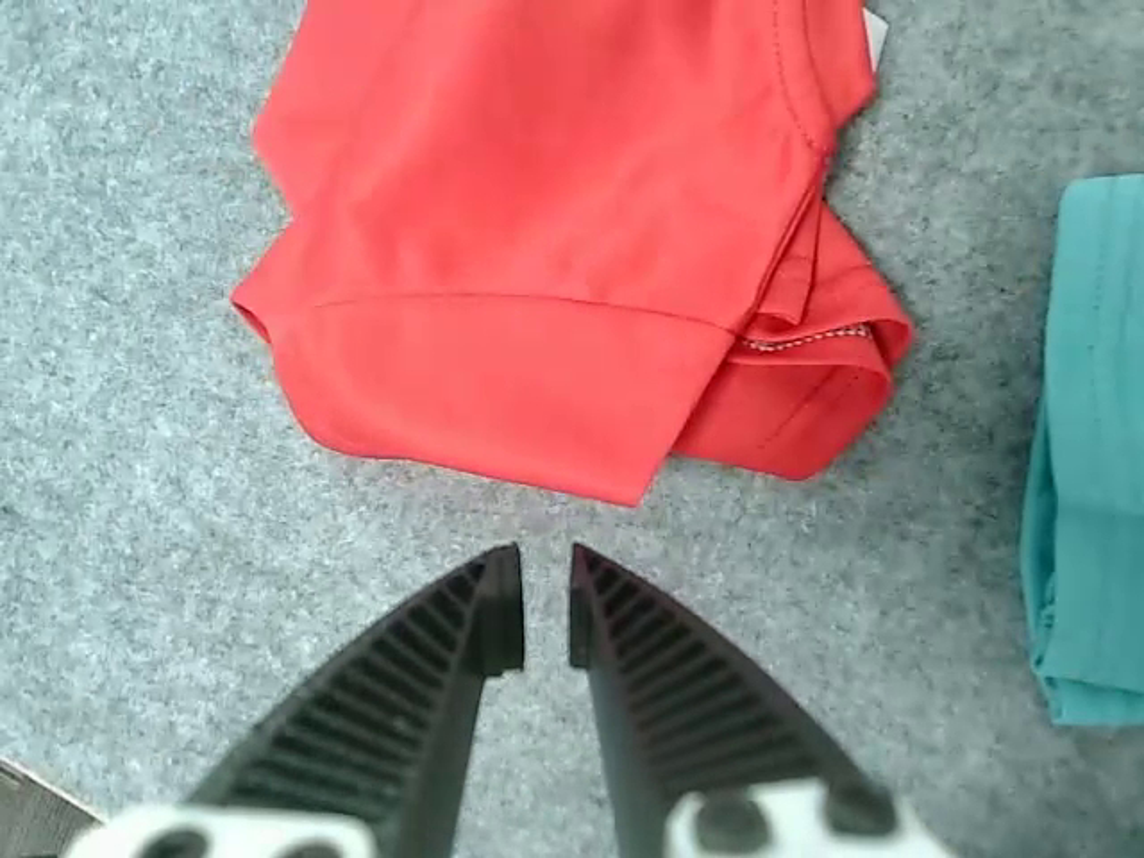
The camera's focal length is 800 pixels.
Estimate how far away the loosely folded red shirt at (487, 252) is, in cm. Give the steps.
Actual size ≈ 17.3 cm
Edges: (265, 252), (864, 252)
Size in pixels = 864 - 265 = 599 px
Distance = focal length * actual size / size in pixels = 800 * 17.3 / 599 = 23.1 cm
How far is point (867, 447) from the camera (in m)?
0.229
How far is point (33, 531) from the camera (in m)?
0.276
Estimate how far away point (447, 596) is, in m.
0.119
